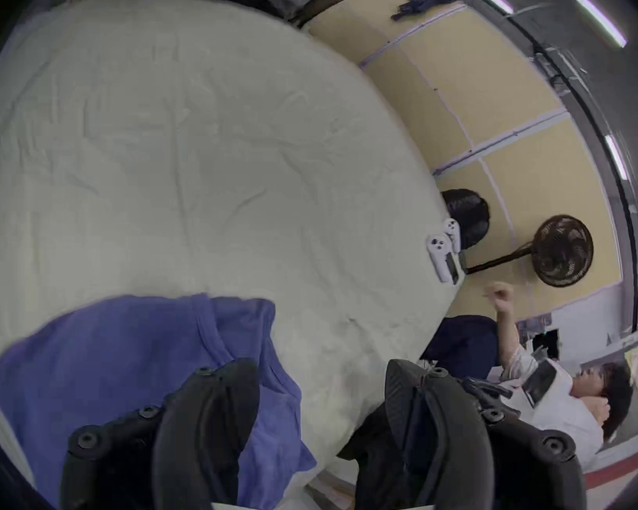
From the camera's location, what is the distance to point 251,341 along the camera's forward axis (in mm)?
169

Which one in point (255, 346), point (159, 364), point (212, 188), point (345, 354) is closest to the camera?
point (159, 364)

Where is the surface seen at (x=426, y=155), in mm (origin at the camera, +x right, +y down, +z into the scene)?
(621, -588, 1119)

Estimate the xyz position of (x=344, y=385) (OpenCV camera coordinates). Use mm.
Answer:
(30, 161, 243)

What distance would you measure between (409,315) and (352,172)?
29.3 cm

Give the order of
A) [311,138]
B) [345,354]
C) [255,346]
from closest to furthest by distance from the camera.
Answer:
[255,346]
[345,354]
[311,138]

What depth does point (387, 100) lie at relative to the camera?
1187 millimetres

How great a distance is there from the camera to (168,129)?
19.1 cm

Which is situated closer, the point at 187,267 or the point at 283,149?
the point at 187,267

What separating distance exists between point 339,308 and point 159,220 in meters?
0.226

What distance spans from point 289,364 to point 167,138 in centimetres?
27.9

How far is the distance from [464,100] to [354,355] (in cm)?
142.5

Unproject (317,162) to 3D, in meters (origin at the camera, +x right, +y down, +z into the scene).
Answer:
(-0.004, -0.150, 0.342)

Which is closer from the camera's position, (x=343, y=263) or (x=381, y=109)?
(x=343, y=263)

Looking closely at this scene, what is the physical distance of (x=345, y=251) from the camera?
1.048 ft

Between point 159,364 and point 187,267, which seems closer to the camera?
point 159,364

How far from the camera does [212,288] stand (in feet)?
0.610

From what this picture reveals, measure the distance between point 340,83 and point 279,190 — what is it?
568 mm

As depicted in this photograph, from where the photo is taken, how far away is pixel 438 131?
104.0 cm

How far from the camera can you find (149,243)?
15.8cm

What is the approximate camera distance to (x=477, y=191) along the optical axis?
0.975 meters

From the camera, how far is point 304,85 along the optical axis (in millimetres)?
415

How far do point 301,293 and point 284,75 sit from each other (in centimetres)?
45.5
